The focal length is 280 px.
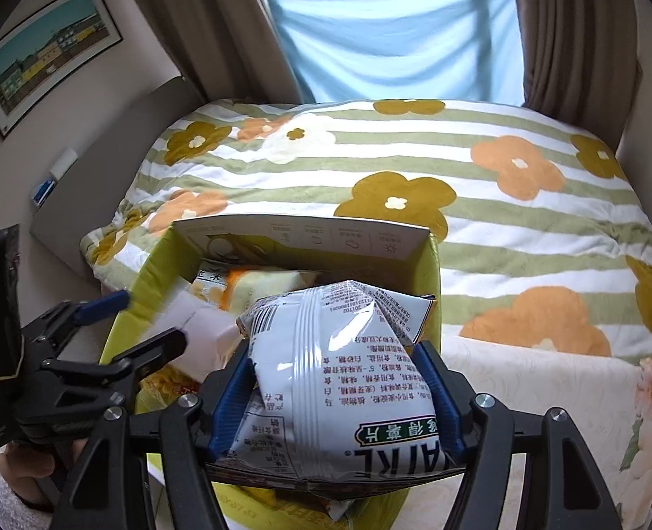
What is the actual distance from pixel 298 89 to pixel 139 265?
3.706 feet

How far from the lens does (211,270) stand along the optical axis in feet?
0.99

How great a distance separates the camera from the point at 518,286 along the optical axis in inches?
17.01

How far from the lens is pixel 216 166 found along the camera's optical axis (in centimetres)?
90.4

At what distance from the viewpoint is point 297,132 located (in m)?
0.93

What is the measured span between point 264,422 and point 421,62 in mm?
1397

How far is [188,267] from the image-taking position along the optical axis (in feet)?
1.07

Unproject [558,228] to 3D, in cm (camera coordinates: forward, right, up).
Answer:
(48.3, 55.7, 9.4)

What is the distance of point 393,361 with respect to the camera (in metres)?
0.09

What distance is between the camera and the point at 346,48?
3.291 ft

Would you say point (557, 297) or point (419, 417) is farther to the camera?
point (557, 297)

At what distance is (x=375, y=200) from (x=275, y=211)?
267 millimetres

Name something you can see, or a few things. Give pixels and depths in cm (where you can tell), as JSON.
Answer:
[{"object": "silver chip bag", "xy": [338, 372], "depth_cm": 8.4}, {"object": "striped flower quilt", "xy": [468, 183], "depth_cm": 61.9}, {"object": "blue sheet", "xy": [401, 35]}]

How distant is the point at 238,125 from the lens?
3.523ft

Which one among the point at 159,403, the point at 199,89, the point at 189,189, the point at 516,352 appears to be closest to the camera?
the point at 159,403

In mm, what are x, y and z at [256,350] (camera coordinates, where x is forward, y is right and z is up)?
(99, -27, -32)

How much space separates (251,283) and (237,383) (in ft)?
0.54

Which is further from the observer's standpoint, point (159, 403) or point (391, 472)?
point (159, 403)
